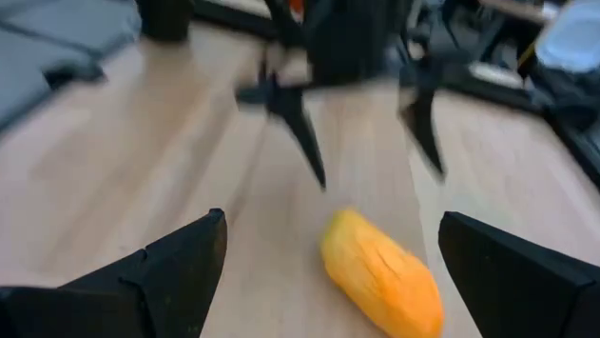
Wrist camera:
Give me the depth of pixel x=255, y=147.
0.358 m.
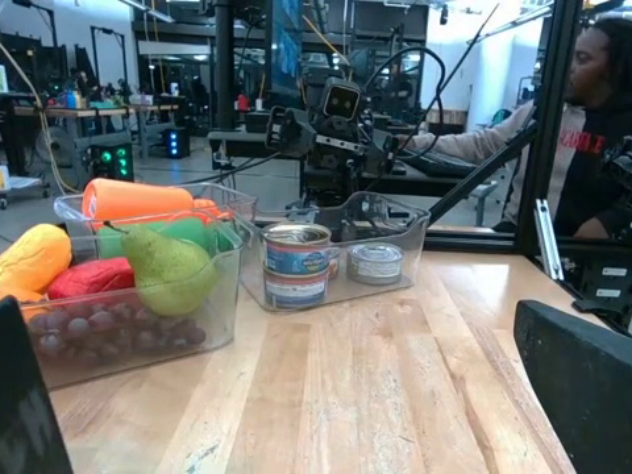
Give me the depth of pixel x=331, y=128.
0.593 m.
